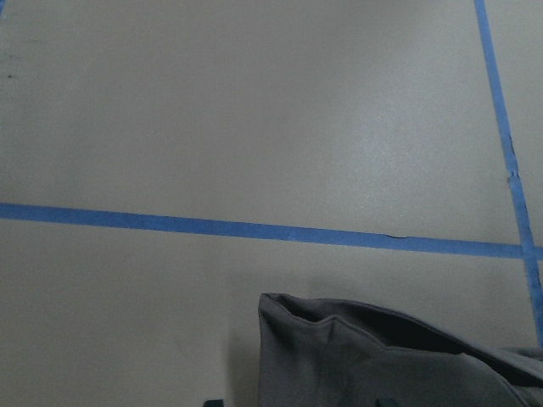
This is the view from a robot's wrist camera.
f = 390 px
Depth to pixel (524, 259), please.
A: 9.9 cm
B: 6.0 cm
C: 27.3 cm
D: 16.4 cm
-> C
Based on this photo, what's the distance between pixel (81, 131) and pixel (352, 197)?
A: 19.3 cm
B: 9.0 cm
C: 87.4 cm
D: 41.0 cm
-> A
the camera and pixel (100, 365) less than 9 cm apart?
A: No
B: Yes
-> A
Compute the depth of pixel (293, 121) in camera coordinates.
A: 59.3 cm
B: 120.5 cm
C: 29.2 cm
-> C
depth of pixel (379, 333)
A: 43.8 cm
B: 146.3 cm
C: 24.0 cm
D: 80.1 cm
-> C
